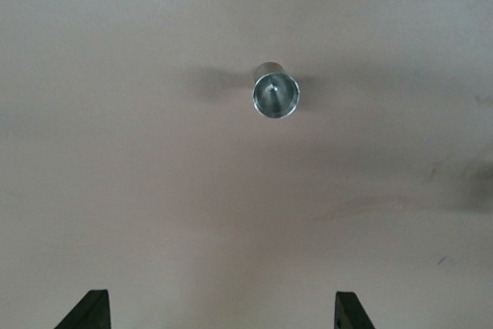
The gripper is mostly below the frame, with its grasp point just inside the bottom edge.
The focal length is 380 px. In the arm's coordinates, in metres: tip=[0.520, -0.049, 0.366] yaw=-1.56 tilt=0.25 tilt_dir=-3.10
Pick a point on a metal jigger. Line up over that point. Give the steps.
Metal jigger: pixel (277, 91)
Going straight down, the gripper lands at: (235, 123)
Error right in the picture ≈ 0.047 m
Error up in the picture ≈ 0.056 m
Picture right, in the arm's axes = (cos(yaw), sin(yaw)) = (cos(-1.56), sin(-1.56)) = (0.011, -1.000)
Picture up, in the arm's axes = (-sin(yaw), cos(yaw)) = (1.000, 0.011)
Move = error right · picture right + error up · picture up = 0.047 · (0.011, -1.000) + 0.056 · (1.000, 0.011) = (0.057, -0.046) m
Goal = tip + move = (0.520, -0.049) + (0.057, -0.046) = (0.577, -0.095) m
Length of the move = √(0.057² + (-0.046)²) = 0.073 m
Lined up before moving (within 0.02 m)? 0.073 ≥ 0.02, so no
